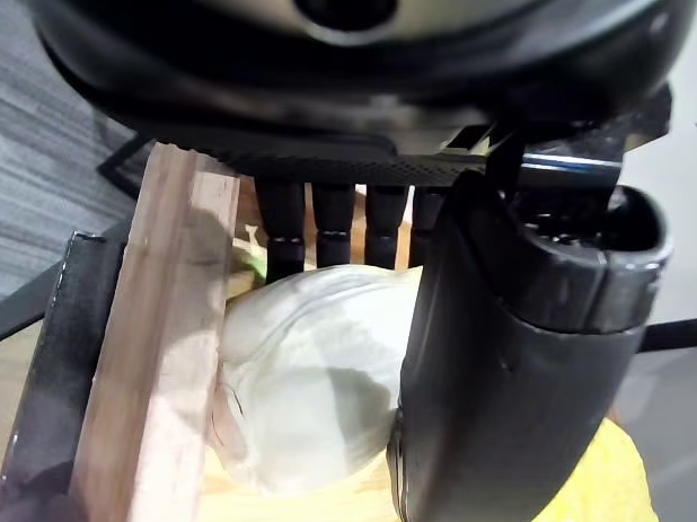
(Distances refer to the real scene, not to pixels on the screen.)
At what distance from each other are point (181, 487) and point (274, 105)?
98 millimetres

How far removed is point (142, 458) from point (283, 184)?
0.082 m

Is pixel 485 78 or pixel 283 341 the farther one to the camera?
pixel 283 341

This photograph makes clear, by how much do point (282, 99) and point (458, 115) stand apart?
0.023 meters

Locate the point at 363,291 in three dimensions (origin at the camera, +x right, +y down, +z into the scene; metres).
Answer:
(0.004, 0.009, 0.098)

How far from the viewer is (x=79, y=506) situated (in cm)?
9.2

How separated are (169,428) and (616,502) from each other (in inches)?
11.33

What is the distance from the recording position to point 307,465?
9.2cm

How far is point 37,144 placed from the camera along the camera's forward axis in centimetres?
70.4

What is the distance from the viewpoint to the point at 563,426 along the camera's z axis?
0.051m

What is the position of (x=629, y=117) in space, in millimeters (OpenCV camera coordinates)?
(42, -21, 49)

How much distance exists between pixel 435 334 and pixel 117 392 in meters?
0.089

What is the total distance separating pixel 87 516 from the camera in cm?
8.9

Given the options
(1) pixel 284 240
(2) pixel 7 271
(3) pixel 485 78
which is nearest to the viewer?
(3) pixel 485 78

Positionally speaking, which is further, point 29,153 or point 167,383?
point 29,153

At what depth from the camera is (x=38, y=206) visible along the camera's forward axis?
0.676 metres

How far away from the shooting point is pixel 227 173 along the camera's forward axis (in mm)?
112

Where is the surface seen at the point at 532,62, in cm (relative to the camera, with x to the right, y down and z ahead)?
(2.1, -2.3, 3.9)

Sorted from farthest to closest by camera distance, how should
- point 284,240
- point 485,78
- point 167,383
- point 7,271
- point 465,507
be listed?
1. point 7,271
2. point 284,240
3. point 167,383
4. point 465,507
5. point 485,78

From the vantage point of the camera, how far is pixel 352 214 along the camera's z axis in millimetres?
123

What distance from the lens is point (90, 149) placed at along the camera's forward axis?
30.32 inches

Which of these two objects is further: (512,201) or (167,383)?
(167,383)
